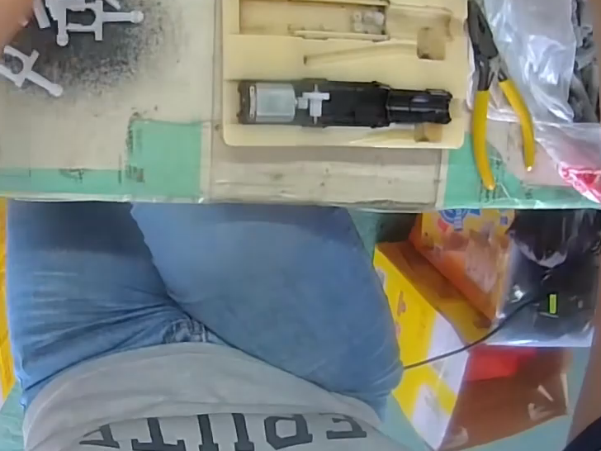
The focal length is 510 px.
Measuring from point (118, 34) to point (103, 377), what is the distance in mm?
243

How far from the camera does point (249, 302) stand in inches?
13.70

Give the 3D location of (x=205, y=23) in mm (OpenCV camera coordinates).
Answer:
(-48, -108, 254)

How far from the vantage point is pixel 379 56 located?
26.0 centimetres

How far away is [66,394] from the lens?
344mm

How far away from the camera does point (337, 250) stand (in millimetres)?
369

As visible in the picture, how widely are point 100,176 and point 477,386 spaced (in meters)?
0.794

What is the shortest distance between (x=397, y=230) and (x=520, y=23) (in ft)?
2.661

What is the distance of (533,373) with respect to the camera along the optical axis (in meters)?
0.930

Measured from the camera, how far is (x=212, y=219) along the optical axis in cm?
32.1

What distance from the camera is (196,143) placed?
0.273 m

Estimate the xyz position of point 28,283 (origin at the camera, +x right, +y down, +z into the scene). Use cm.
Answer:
(-22.5, 5.3, 38.1)

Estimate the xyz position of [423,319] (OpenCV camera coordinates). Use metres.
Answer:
(0.212, 0.158, 0.839)

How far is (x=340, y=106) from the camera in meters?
0.264

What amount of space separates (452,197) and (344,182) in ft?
0.247

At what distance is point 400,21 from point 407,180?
0.313 feet

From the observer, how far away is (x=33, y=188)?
26.0 cm

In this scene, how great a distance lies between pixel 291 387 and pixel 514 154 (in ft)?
0.738
